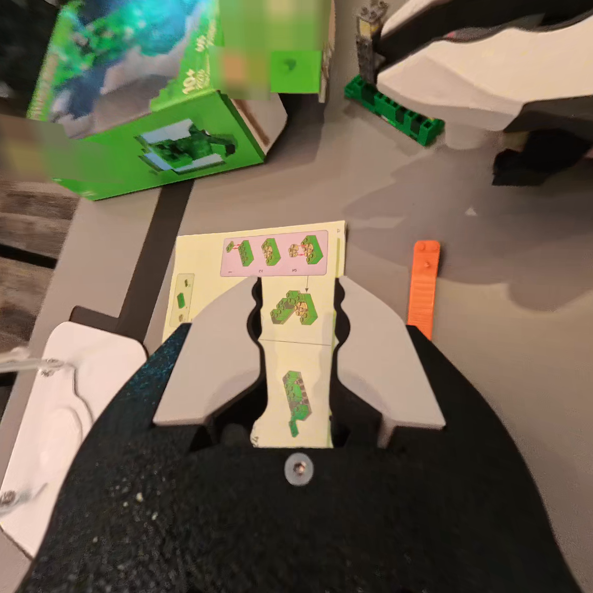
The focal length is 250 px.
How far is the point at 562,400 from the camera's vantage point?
14.4 cm

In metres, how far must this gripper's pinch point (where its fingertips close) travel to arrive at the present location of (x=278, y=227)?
0.100

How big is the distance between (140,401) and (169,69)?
25.5cm

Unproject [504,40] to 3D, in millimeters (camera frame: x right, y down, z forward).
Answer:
(72, -89, 87)

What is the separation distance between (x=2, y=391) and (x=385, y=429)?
7.338 ft

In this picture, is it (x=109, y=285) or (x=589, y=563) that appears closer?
(x=589, y=563)

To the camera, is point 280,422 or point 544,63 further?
point 280,422

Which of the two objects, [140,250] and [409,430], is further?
[140,250]

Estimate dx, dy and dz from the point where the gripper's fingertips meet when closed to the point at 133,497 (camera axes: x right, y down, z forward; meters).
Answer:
(-0.030, 0.046, -0.098)

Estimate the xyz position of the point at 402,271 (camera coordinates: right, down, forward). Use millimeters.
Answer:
(80, -18, 186)

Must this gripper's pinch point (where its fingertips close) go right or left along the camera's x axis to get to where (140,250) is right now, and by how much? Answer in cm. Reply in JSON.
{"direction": "left", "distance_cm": 17.9}

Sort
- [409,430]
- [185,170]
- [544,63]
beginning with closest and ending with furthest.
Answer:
1. [409,430]
2. [544,63]
3. [185,170]

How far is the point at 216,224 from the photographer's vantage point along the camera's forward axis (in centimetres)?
25.6

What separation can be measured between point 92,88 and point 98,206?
0.140m

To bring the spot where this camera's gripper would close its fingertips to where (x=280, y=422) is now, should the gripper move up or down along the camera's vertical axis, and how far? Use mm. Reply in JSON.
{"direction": "down", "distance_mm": 107}

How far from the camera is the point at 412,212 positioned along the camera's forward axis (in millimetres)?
192

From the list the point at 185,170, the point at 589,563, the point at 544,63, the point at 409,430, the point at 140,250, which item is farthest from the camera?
the point at 140,250

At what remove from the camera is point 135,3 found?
9.39 inches

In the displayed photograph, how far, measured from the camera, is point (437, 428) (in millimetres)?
61

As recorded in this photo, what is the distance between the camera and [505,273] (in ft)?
0.540

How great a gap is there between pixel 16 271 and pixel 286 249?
7.516 ft

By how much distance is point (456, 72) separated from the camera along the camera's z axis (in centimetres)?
9.2

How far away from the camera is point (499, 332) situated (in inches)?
6.29

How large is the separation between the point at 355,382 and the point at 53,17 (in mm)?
3742

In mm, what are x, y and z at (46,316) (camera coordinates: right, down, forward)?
(-323, 26, 322)

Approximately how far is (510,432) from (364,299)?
13.4 cm

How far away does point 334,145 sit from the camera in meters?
0.227
